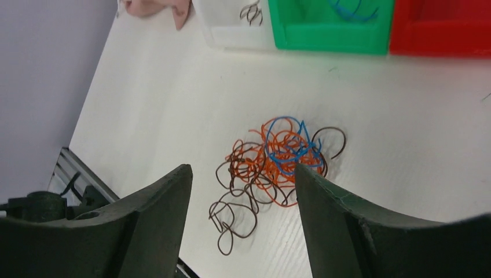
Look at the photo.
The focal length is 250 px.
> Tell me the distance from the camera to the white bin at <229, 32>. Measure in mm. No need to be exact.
330 mm
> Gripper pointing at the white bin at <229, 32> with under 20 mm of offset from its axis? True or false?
False
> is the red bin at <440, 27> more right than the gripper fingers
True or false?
True
